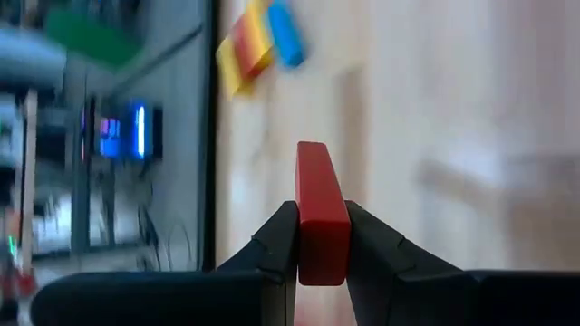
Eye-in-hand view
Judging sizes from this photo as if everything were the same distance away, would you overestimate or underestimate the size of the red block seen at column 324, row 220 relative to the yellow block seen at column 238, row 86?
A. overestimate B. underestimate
A.
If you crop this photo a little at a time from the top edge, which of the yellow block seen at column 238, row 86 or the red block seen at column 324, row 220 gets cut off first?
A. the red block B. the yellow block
B.
